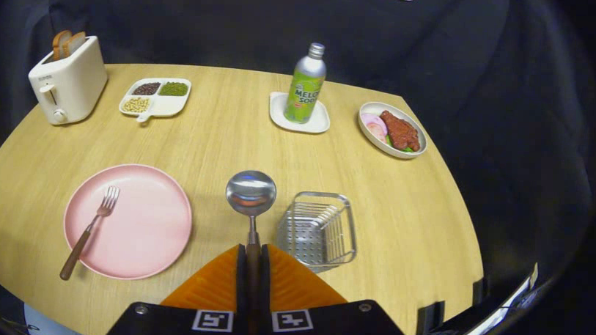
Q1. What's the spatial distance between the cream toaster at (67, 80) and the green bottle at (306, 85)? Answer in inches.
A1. I'd say 18.5in.

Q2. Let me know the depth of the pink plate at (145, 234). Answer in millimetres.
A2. The camera is 269mm from the pink plate at (145, 234).

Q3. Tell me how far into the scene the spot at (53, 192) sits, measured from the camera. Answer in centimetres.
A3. It's about 24.5cm away.

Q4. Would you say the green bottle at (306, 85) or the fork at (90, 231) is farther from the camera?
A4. I'd go with the green bottle.

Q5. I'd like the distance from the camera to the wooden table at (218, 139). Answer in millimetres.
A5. Maybe 430mm.

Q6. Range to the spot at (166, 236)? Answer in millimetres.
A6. Roughly 279mm.

